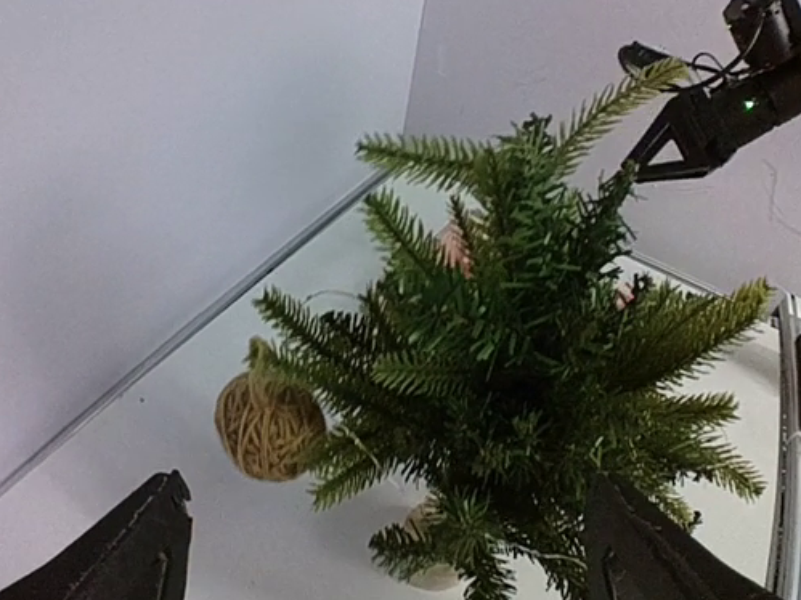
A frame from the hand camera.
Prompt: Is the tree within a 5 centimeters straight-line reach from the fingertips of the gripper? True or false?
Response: False.

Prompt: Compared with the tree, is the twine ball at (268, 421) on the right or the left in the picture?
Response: Left.

